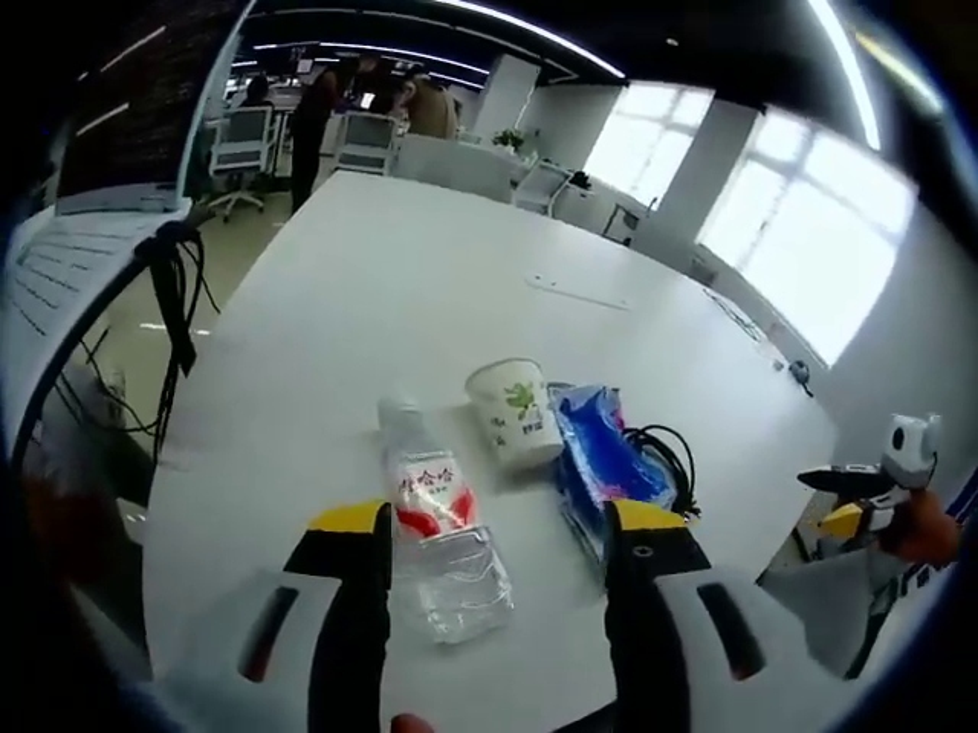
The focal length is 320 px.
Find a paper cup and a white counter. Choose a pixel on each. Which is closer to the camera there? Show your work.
Paper cup: pixel (515, 410), depth ≈ 24.8 cm
White counter: pixel (382, 290), depth ≈ 39.6 cm
Depths: 24.8 < 39.6
Closer: paper cup
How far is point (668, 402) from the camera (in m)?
0.448
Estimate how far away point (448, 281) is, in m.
0.472
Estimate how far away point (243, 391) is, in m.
0.217
